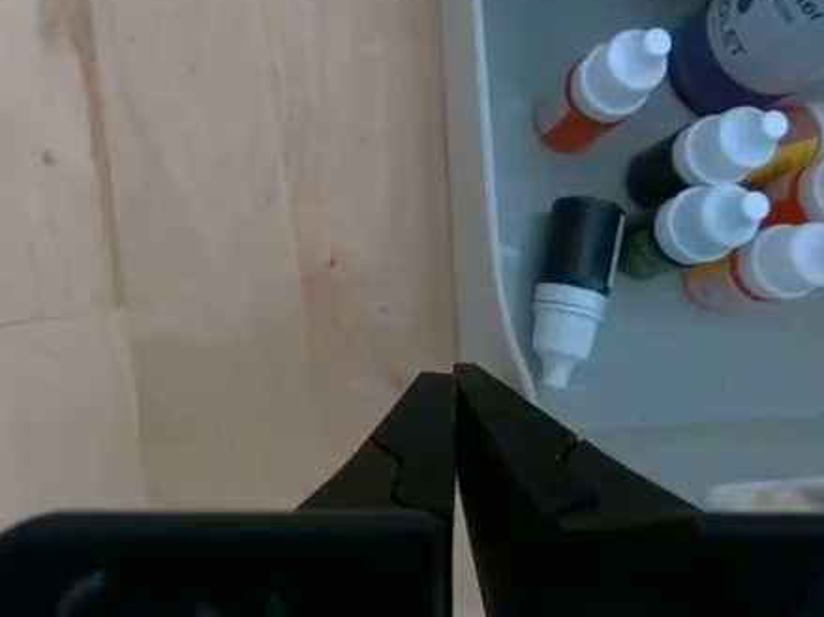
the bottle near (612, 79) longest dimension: 4 cm
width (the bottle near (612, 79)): 2 cm
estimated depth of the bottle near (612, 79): 15 cm
